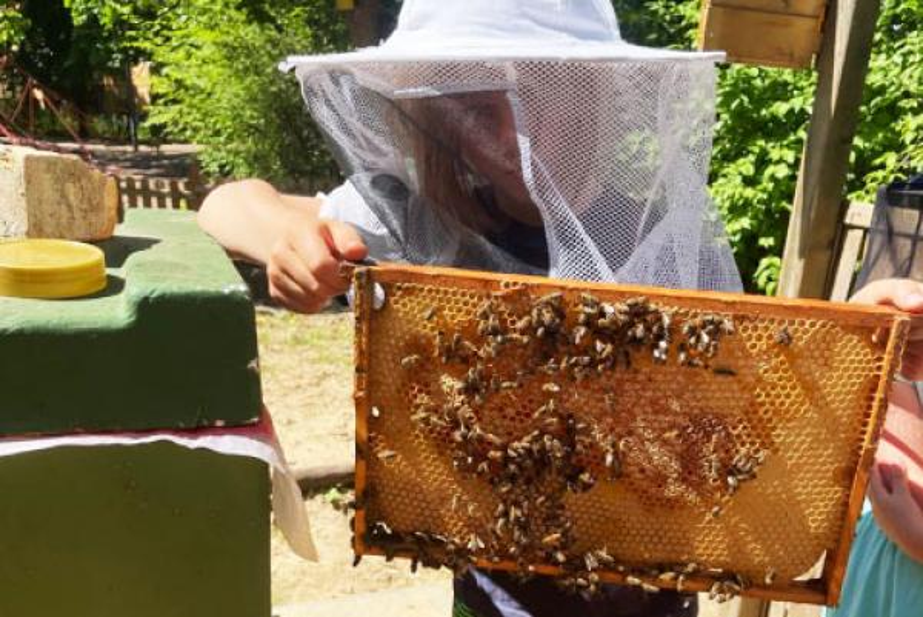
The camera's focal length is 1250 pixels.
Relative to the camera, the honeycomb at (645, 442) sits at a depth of 1.02 m.
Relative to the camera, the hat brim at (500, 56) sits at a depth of 0.99 m.
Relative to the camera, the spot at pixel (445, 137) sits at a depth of 1.09 m.
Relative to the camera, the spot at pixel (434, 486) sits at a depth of 1.03 m.
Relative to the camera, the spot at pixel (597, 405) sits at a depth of 1.01 m.
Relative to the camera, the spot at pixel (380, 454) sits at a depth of 1.02 m.
